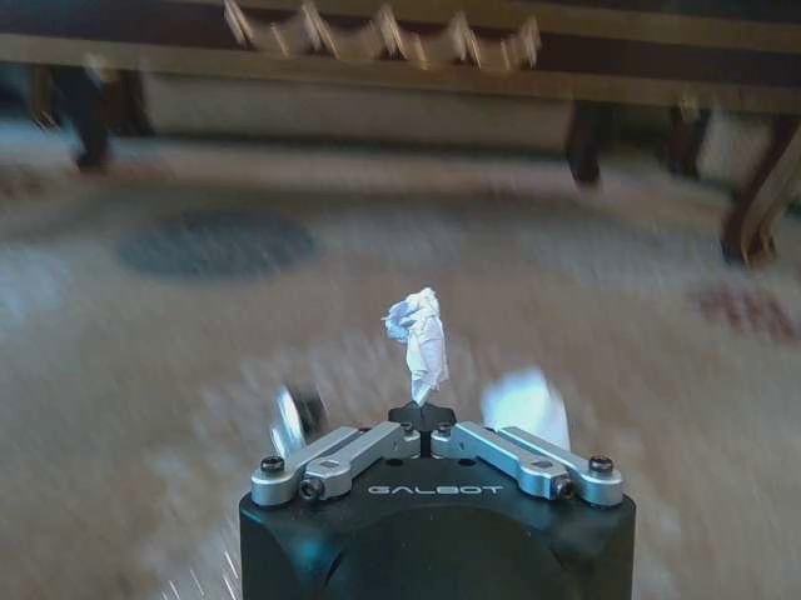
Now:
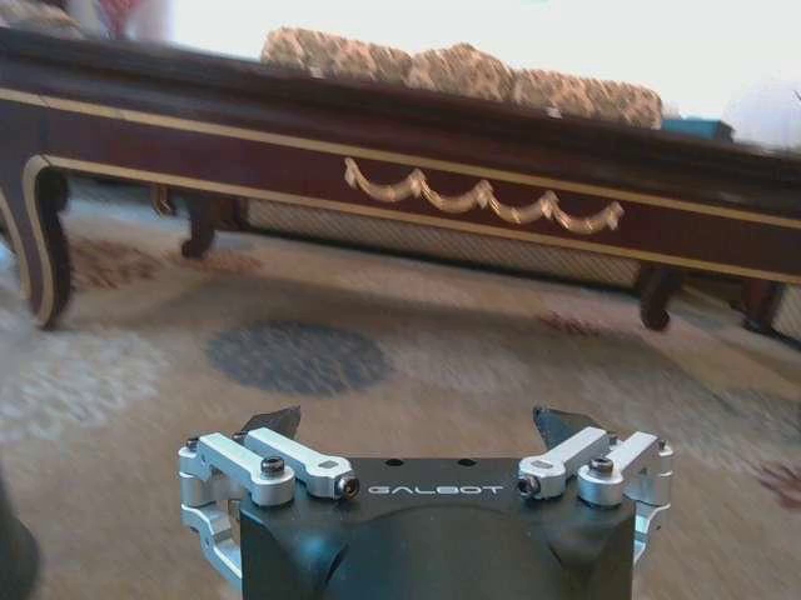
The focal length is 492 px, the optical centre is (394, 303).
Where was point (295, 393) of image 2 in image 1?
[218, 279]
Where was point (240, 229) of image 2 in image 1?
[140, 134]
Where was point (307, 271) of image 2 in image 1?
[222, 169]
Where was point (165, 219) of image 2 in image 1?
[51, 133]
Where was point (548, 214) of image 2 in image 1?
[462, 51]
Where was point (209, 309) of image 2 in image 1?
[114, 215]
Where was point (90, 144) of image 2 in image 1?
out of view
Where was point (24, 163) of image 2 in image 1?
out of view
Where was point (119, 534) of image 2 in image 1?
[31, 435]
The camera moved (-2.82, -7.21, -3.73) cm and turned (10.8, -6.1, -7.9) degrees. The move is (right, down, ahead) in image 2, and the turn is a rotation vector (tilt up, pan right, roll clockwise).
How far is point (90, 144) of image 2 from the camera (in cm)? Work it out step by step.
Match in image 1: out of view, so can't triangulate
Depth: about 79.9 cm
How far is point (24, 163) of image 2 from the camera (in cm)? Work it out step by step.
Match in image 1: out of view, so can't triangulate
Depth: about 81.3 cm
